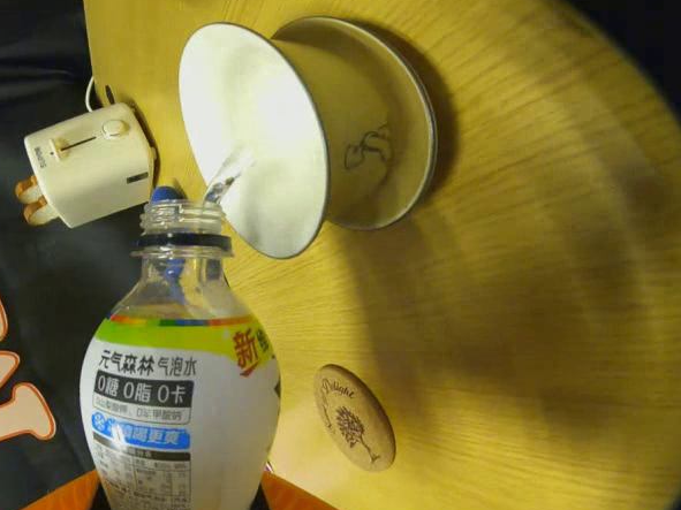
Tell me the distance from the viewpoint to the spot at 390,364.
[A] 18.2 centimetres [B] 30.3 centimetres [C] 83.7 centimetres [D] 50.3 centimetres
A
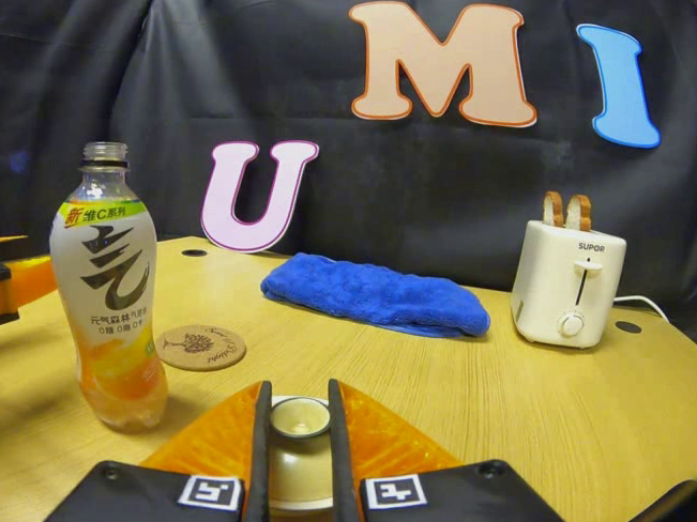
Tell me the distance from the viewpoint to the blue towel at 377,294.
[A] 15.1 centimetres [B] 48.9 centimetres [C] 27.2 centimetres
B
